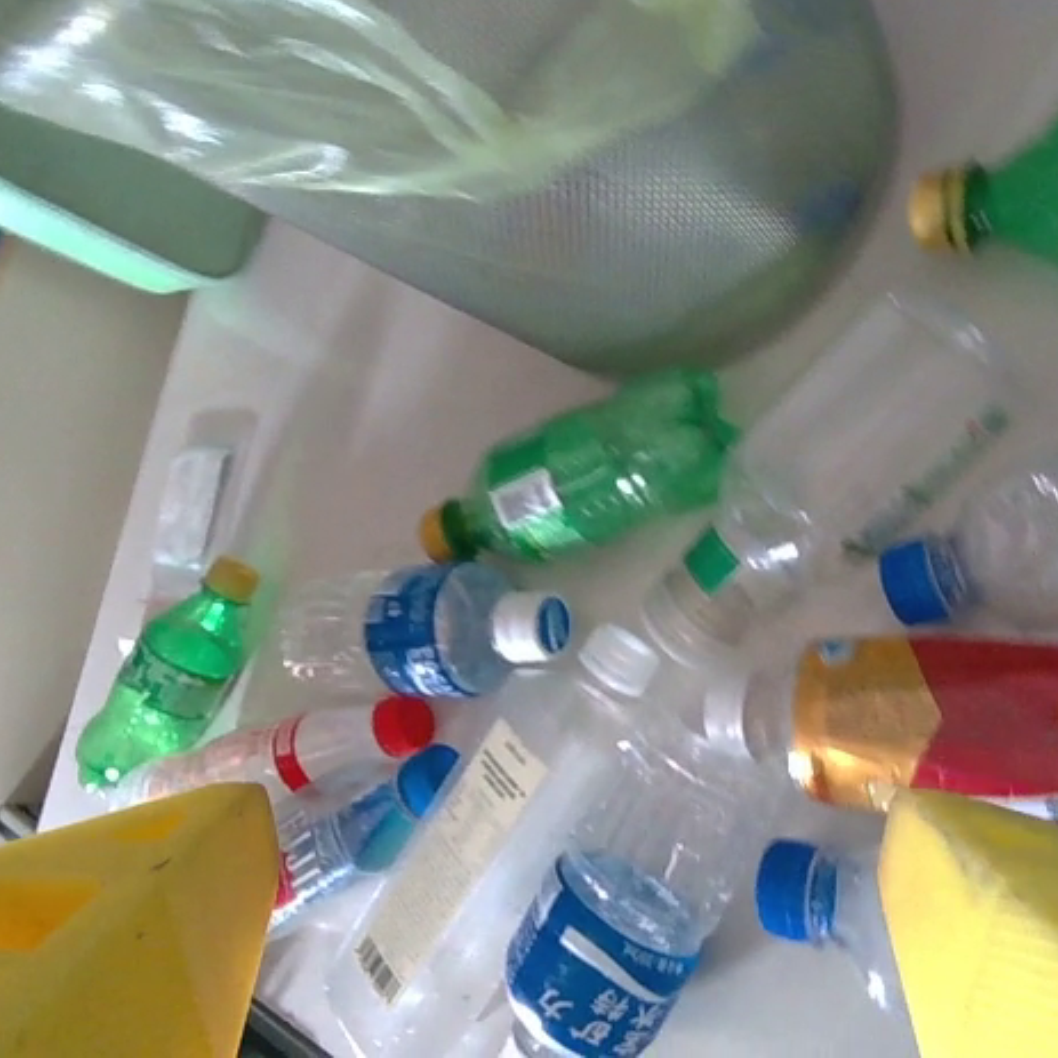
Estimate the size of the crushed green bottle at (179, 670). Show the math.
True size: about 15.6 cm
Endpoints: (113, 784), (241, 566)
Apparent size = sqrt((241 - 113)^2 + (784 - 566)^2) = 253 px
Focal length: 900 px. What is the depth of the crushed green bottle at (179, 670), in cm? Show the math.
Distance from the camera = focal length * true size / apparent size = 900 * 15.6 / 253 = 55.5 cm
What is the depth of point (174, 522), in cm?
65.3
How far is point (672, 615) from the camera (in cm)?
35.4
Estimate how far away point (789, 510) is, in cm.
32.1
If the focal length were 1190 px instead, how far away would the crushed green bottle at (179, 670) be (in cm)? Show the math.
Distance from the camera = focal length * true size / apparent size = 1190 * 15.6 / 253 = 73.4 cm
